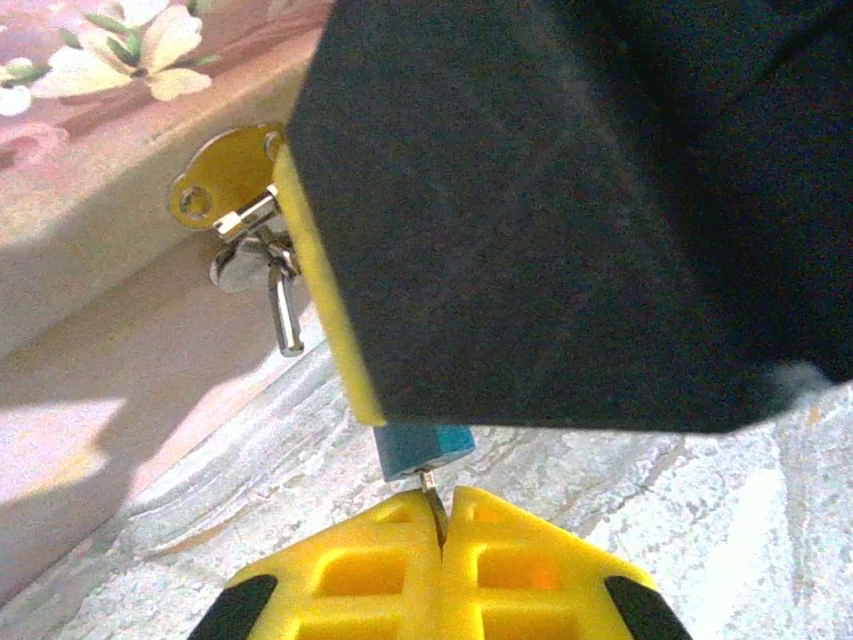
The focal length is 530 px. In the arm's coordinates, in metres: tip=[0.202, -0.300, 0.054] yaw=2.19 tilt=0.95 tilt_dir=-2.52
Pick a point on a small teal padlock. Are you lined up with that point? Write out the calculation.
Small teal padlock: at (421, 447)
Spot straight below the gripper: (440, 517)
Error right in the picture ≈ -0.003 m
Error up in the picture ≈ 0.008 m
Picture right, in the arm's axes = (cos(yaw), sin(yaw)) = (cos(2.19), sin(2.19)) = (-0.580, 0.814)
Picture up, in the arm's axes = (-sin(yaw), cos(yaw)) = (-0.814, -0.580)
Move = error right × picture right + error up × picture up = -0.003 × (-0.580, 0.814) + 0.008 × (-0.814, -0.580) = (-0.005, -0.007) m
Target = tip + move = (0.202, -0.300) + (-0.005, -0.007) = (0.197, -0.307) m
Length of the move = √((-0.005)² + (-0.007)²) = 0.009 m
Lined up (within 0.02 m)? 0.009 < 0.02, so yes
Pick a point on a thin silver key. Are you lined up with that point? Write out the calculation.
Thin silver key: at (429, 487)
Spot straight below the gripper: (440, 517)
Error right in the picture ≈ -0.002 m
Error up in the picture ≈ 0.004 m
Picture right, in the arm's axes = (cos(yaw), sin(yaw)) = (cos(2.19), sin(2.19)) = (-0.580, 0.814)
Picture up, in the arm's axes = (-sin(yaw), cos(yaw)) = (-0.814, -0.580)
Move = error right × picture right + error up × picture up = -0.002 × (-0.580, 0.814) + 0.004 × (-0.814, -0.580) = (-0.002, -0.004) m
Target = tip + move = (0.202, -0.300) + (-0.002, -0.004) = (0.200, -0.304) m
Length of the move = √((-0.002)² + (-0.004)²) = 0.004 m
Lined up (within 0.02 m)? 0.004 < 0.02, so yes
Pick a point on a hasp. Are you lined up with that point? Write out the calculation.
Hasp: at (224, 175)
Spot straight below the gripper: (440, 517)
Error right in the picture ≈ -0.034 m
Error up in the picture ≈ 0.045 m
Picture right, in the arm's axes = (cos(yaw), sin(yaw)) = (cos(2.19), sin(2.19)) = (-0.580, 0.814)
Picture up, in the arm's axes = (-sin(yaw), cos(yaw)) = (-0.814, -0.580)
Move = error right × picture right + error up × picture up = -0.034 × (-0.580, 0.814) + 0.045 × (-0.814, -0.580) = (-0.017, -0.054) m
Target = tip + move = (0.202, -0.300) + (-0.017, -0.054) = (0.185, -0.354) m
Length of the move = √((-0.017)² + (-0.054)²) = 0.057 m
Lined up (within 0.02 m)? 0.057 ≥ 0.02, so no
